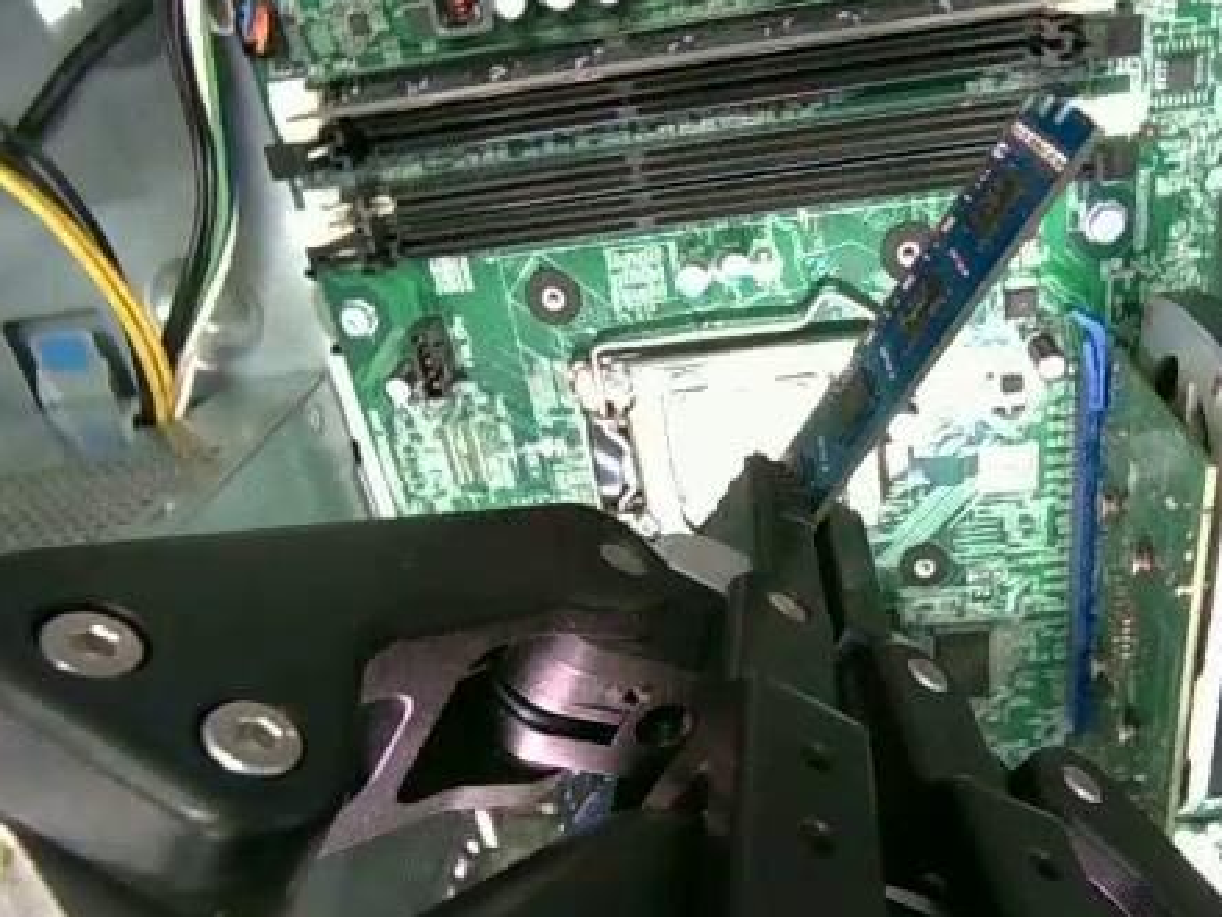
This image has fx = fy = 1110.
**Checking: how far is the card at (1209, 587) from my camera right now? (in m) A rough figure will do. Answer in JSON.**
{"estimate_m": 0.18}

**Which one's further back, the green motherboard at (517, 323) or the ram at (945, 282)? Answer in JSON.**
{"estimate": "green motherboard"}

